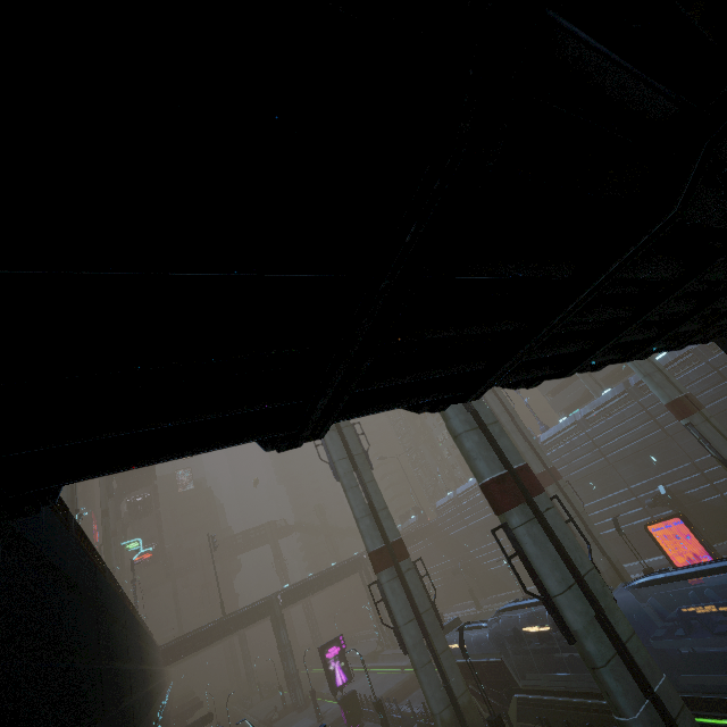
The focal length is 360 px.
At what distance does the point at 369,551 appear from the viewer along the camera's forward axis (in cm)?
1992

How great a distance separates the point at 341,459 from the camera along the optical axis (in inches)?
883

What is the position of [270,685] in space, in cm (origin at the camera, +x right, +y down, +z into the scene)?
(-1592, 5537, 6250)

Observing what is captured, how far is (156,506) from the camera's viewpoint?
230 feet

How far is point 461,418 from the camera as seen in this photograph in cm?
1353

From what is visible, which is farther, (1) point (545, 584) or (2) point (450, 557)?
(2) point (450, 557)

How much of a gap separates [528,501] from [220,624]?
4518cm

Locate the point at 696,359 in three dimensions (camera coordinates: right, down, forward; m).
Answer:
(27.21, -0.32, 29.67)

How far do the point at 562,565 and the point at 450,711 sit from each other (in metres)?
11.4

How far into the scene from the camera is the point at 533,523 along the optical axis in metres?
11.8

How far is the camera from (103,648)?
7.69m

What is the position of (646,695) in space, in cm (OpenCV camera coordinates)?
(772, 905, 990)

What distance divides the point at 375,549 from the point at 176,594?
250 feet

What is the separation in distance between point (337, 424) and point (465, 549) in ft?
138

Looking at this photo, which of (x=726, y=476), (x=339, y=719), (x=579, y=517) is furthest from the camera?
(x=339, y=719)

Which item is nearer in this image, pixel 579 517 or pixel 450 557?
pixel 579 517

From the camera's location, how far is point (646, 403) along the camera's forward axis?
106 feet

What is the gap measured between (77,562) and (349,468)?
1668 centimetres

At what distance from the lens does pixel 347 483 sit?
71.1 ft

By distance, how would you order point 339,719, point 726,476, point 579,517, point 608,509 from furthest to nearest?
1. point 608,509
2. point 339,719
3. point 726,476
4. point 579,517

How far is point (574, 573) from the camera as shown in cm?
1120

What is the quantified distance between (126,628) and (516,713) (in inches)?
725

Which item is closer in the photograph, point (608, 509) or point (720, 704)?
point (720, 704)
